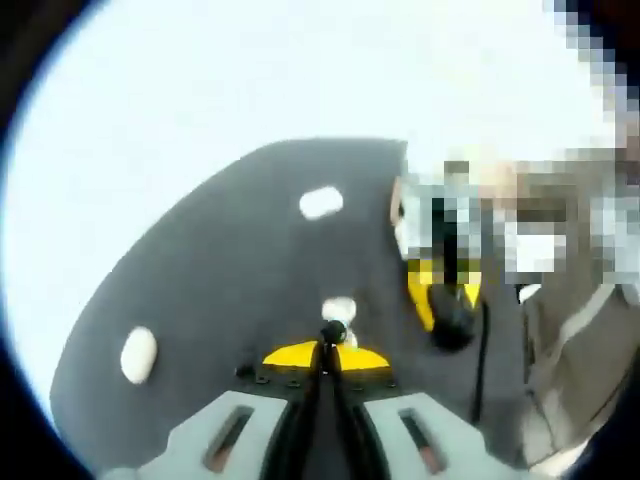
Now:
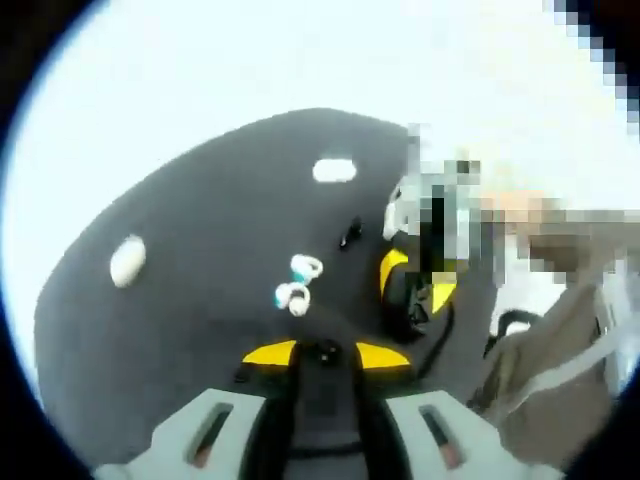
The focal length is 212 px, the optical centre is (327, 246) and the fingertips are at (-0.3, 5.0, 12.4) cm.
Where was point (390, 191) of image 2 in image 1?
[387, 211]
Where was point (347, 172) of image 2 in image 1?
[335, 202]
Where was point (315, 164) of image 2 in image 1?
[300, 200]
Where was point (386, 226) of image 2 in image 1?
[401, 248]
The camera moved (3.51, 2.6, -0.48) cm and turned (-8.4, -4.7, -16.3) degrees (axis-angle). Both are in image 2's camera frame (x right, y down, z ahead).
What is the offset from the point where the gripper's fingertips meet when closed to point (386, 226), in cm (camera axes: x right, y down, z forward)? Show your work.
Same point in image 1: (401, 248)
Lens distortion: too large to triangulate
Estimated depth ~ 18.3 cm
Right of the camera ~ 5.3 cm
Down from the camera ~ -1.8 cm
Offset = (right, down, depth) - fingertips = (5.3, -1.8, 18.3) - (-0.3, 5.0, 12.4) = (5.6, -6.8, 5.9) cm
Between the fingers? no
